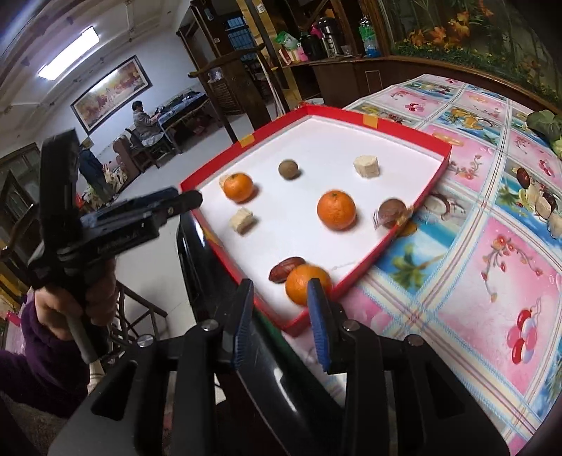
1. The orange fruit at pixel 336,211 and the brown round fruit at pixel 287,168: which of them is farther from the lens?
the brown round fruit
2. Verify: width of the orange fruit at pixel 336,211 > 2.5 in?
no
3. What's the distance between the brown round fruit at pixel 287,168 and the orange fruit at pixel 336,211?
9.5 cm
